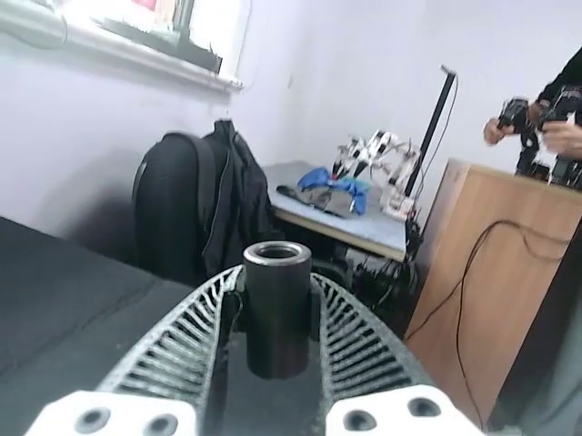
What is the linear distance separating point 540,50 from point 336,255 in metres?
1.347

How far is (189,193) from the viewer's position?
66.4 centimetres

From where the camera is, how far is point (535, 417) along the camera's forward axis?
1.137 meters

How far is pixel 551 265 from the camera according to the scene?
95.4 centimetres

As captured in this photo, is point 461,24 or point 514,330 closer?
point 514,330

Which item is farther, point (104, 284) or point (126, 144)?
point (126, 144)

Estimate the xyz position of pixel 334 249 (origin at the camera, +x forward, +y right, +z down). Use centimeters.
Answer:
(110.6, 12.6, 10.0)

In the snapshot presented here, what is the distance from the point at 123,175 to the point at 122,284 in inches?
16.86

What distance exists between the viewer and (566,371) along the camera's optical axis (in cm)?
108.6

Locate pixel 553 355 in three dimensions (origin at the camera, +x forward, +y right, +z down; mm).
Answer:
(1097, 707, 382)

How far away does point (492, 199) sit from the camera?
3.311 ft

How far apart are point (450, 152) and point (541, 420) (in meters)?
1.089

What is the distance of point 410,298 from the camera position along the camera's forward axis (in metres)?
1.190

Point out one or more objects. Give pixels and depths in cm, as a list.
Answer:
- backpack (195, 209): 67.9 cm
- dark sleeve (277, 310): 11.9 cm
- wooden cabinet (491, 263): 101.2 cm

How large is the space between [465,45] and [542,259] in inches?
45.99

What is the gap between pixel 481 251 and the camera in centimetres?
102.1

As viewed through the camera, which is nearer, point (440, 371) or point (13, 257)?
point (13, 257)

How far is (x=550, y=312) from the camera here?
3.549 feet
